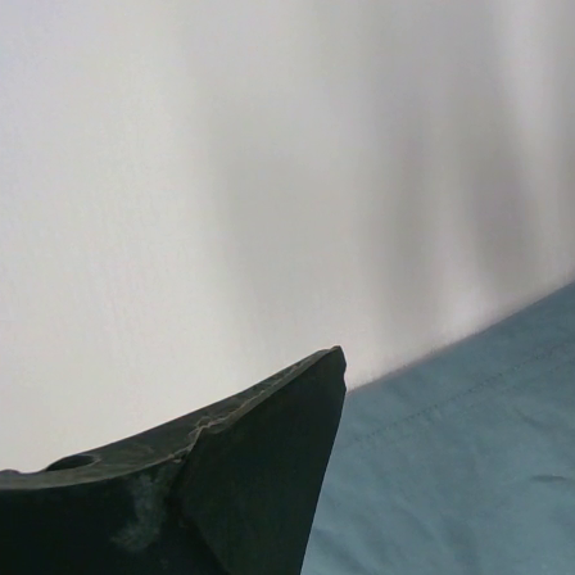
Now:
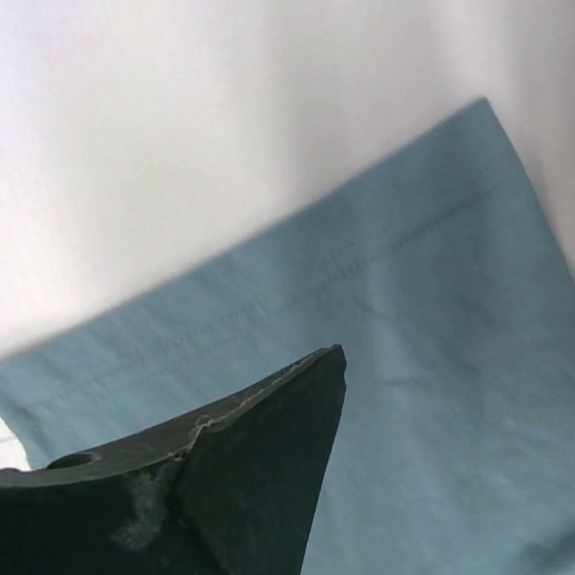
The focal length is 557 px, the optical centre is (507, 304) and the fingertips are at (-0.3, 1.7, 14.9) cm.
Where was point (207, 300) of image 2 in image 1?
[396, 403]
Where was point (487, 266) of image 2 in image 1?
out of view
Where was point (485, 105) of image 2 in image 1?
out of view
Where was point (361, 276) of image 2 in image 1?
[521, 391]
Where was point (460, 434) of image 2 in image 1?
out of view
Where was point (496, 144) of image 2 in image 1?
out of view
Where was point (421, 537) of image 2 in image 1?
out of view
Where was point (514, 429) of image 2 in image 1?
out of view
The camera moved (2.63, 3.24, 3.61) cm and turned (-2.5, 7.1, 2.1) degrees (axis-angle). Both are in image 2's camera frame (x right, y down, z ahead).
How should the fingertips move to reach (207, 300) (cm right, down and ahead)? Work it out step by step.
In image 1: (396, 403)
Lens distortion: small
With the camera's turn undone = (396, 403) rotated by (2.5, -7.1, -2.1) degrees = (327, 386)
Disparity in x = 327 - 207 = 120 px
Pixels from centre = 327 - 507 = -180 px
Depth = (focal length × move right - pixels from centre × move ahead) / disparity = (557 × 2.63 - (-180) × 3.61) / 120 = (1464.91 - (-649.8)) / 120 = 2114.71 / 120 = 17.6 cm
Right of the camera = (x - centre x) × depth / focal length = (207 - 507) × 17.6 / 557 = -9.5 cm
Down from the camera = (y - centre y) × depth / focal length = (300 - 304) × 17.6 / 557 = -0.1 cm
From the fingertips = (right, down, depth) - fingertips = (-9.5, -0.1, 17.6) - (-0.3, 1.7, 14.9) = (-9.2, -1.8, 2.7) cm
Between the fingers? no
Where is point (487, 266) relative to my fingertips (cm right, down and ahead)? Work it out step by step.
In image 1: out of view, so can't triangulate
Depth ≈ 17.2 cm
Right of the camera = (x - centre x) × depth / focal length = (487 - 507) × 17.2 / 557 = -0.6 cm
Down from the camera = (y - centre y) × depth / focal length = (266 - 304) × 17.2 / 557 = -1.2 cm
From the fingertips = (right, down, depth) - fingertips = (-0.6, -1.2, 17.2) - (-0.3, 1.7, 14.9) = (-0.3, -2.9, 2.3) cm
Between the fingers? no
